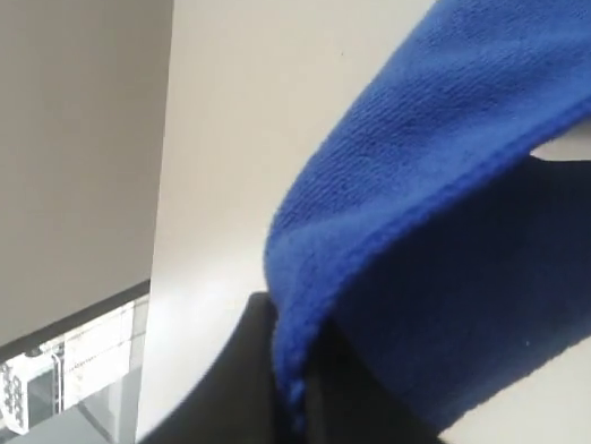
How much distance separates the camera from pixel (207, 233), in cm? Approx. 56.1 centimeters.
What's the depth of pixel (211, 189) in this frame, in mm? Approx. 539 millimeters.
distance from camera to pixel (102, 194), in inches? Approx. 38.7 inches.
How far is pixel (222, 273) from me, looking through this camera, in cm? Approx. 56.1 centimeters.
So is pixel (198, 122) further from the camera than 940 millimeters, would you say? No.
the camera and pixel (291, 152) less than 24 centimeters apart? No.
